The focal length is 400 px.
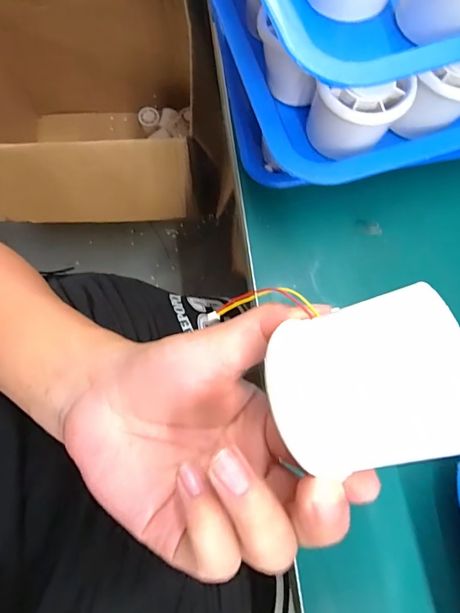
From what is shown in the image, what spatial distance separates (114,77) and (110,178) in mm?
457

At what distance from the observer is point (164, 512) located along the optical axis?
18.3 cm

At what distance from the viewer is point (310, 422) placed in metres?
0.145

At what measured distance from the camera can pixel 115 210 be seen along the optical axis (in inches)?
29.51

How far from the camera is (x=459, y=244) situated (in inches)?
12.21

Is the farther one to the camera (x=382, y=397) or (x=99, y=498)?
(x=99, y=498)

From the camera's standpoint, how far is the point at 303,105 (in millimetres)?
271

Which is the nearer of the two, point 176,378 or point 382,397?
point 382,397

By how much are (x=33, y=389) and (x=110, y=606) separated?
29.8 cm

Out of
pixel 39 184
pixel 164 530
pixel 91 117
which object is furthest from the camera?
pixel 91 117

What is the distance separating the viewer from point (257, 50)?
286 millimetres

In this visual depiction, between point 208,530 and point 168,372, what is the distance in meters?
0.059

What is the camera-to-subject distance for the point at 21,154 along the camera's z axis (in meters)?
0.671

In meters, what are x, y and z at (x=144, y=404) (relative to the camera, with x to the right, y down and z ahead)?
(-0.039, 0.042, 0.187)

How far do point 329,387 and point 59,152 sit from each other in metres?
0.692

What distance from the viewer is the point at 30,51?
864 millimetres

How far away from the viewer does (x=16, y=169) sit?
688 mm

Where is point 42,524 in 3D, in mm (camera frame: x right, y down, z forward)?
(-155, 175, 358)

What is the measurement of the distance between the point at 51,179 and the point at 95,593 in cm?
60.9

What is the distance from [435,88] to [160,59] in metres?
0.885

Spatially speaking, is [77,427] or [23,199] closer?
[77,427]

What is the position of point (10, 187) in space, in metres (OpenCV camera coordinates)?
(-0.411, -0.226, 0.710)

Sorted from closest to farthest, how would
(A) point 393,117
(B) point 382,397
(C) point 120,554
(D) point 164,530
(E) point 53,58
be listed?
(B) point 382,397 → (D) point 164,530 → (A) point 393,117 → (C) point 120,554 → (E) point 53,58
